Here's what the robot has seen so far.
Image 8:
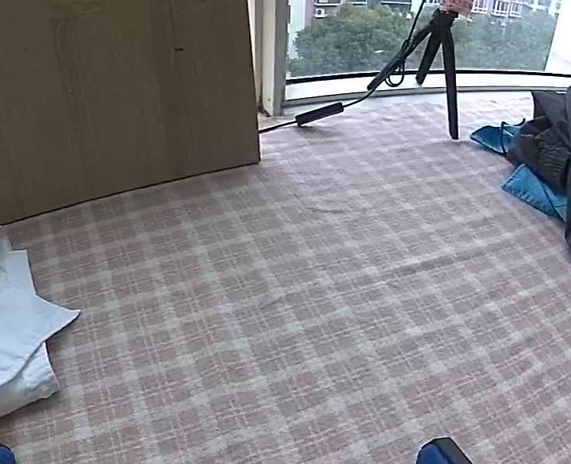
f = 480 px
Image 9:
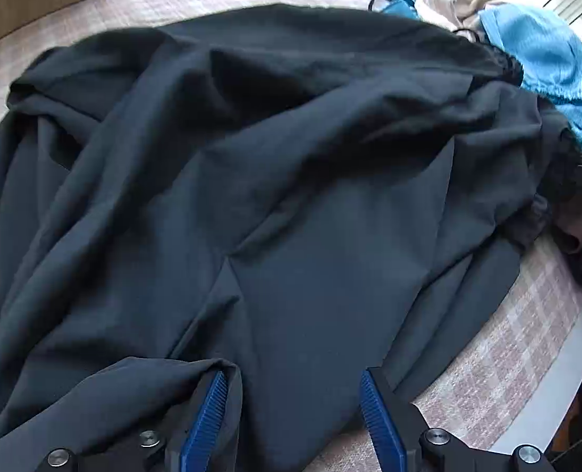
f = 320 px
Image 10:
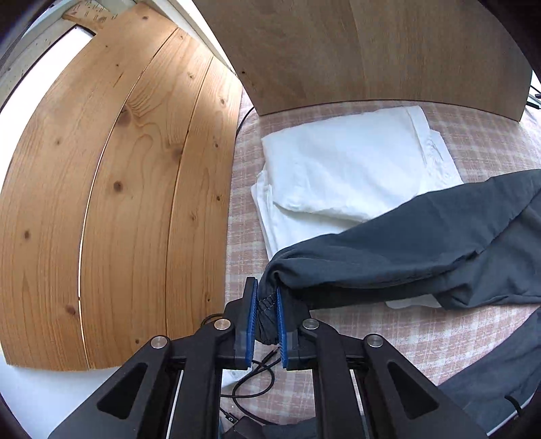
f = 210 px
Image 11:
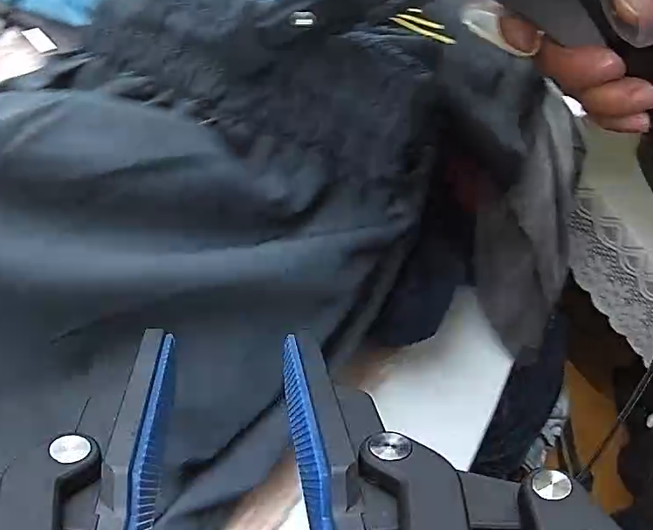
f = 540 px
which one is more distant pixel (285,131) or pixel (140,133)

Pixel (285,131) is deeper.

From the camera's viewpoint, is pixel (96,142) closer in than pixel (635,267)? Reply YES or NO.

YES

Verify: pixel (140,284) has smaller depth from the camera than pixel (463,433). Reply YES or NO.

YES

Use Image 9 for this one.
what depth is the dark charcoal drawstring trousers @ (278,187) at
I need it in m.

About 0.152 m.

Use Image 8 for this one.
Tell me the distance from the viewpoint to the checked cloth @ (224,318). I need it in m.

I'd estimate 0.378 m.

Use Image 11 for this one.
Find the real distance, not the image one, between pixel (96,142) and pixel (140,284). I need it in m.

The distance is about 0.049 m.

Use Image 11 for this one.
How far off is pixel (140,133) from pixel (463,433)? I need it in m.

~0.232 m

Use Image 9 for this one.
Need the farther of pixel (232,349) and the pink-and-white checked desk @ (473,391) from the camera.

The pink-and-white checked desk @ (473,391) sits farther back.

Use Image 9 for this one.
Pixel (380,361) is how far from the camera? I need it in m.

Estimated at 0.138 m.

